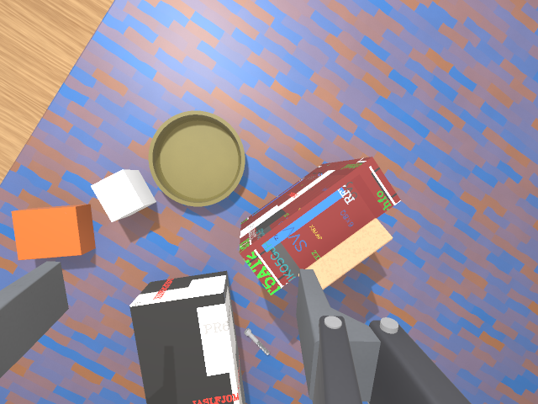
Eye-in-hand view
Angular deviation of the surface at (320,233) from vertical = 90 degrees
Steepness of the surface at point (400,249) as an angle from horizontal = 0 degrees
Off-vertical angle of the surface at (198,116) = 17 degrees
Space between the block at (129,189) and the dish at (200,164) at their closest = 1 cm
